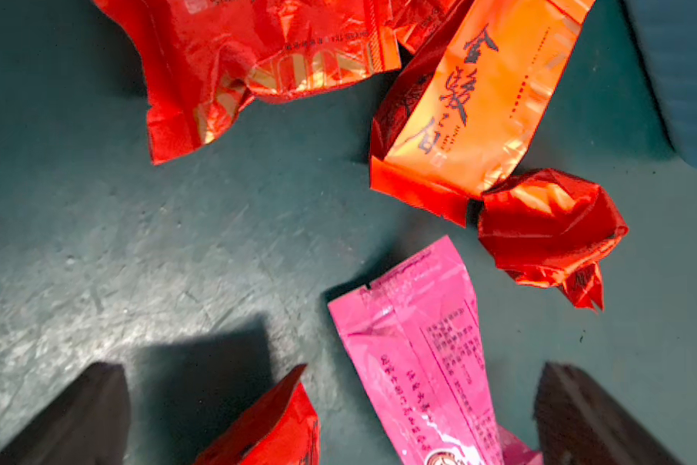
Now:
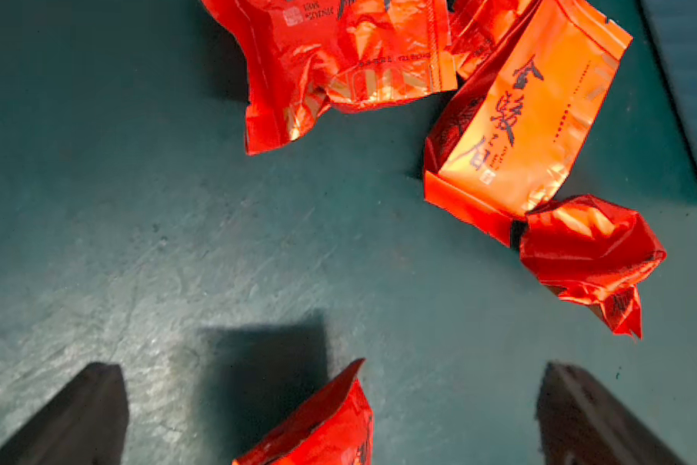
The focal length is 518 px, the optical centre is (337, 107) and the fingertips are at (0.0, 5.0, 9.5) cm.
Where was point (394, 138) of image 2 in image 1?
[335, 121]
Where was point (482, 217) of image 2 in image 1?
[435, 199]
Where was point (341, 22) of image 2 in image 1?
[258, 3]
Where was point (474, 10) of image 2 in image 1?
out of view
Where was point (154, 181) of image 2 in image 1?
[51, 195]
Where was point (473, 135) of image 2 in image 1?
[421, 117]
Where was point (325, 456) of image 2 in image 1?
out of view
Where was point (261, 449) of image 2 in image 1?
out of view
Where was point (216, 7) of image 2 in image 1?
out of view
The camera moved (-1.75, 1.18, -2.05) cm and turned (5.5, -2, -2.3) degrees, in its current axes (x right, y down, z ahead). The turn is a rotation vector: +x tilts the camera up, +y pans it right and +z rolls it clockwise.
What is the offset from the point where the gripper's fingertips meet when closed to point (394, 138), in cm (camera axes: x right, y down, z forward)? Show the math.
Same point in image 1: (335, 121)
Lens distortion: small
With the camera's turn undone = (335, 121) rotated by (-5.5, 2, 2.3) degrees = (352, 171)
Disparity in x = 352 − 394 = -42 px
Pixels from centre = 352 − 337 = 15 px
Depth = (focal length × move right − pixels from centre × move ahead) / disparity = (518 × (-1.75) − 15 × (-2.05)) / (-42) = (-906.5 − (-30.75)) / (-42) = -875.75 / (-42) = 20.9 cm
Right of the camera = (x − centre x) × depth / focal length = (394 − 337) × 20.9 / 518 = 2.3 cm
Down from the camera = (y − centre y) × depth / focal length = (138 − 107) × 20.9 / 518 = 1.3 cm
From the fingertips = (right, down, depth) − fingertips = (2.3, 1.3, 20.9) − (0.0, 5.0, 9.5) = (2.3, -3.7, 11.4) cm
Between the fingers? no
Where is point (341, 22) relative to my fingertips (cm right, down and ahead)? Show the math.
Same point in image 1: (258, 3)
Lens distortion: small
With the camera's turn undone = (258, 3) rotated by (-5.5, 2, 2.3) degrees = (281, 52)
Disparity in x = 281 − 341 = -60 px
Pixels from centre = 281 − 337 = -56 px
Depth = (focal length × move right − pixels from centre × move ahead) / disparity = (518 × (-1.75) − (-56) × (-2.05)) / (-60) = (-906.5 − 114.8) / (-60) = -1021.3 / (-60) = 17.0 cm
Right of the camera ≈ 0.1 cm
Down from the camera ≈ -2.6 cm
From the fingertips = (right, down, depth) − fingertips = (0.1, -2.6, 17.0) − (0.0, 5.0, 9.5) = (0.1, -7.6, 7.5) cm
Between the fingers? no
